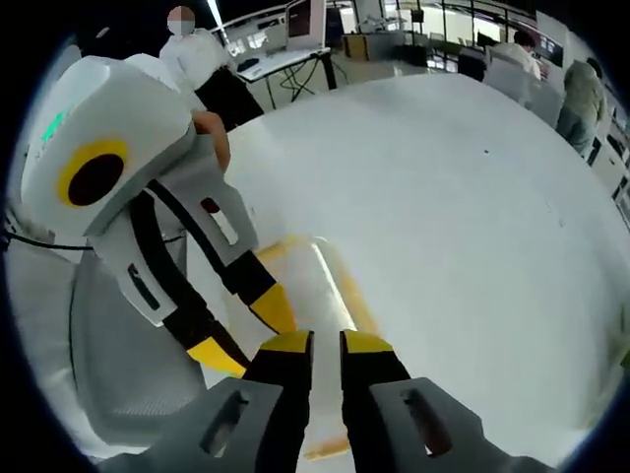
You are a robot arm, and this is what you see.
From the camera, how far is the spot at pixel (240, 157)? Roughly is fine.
Close to 42 centimetres.
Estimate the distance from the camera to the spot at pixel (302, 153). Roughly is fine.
37 centimetres, roughly.
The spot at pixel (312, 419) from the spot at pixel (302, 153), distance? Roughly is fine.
Close to 41 centimetres.
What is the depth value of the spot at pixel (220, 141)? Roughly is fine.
Somewhere near 10 centimetres.
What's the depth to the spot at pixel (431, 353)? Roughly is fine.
Depth: 17 centimetres.
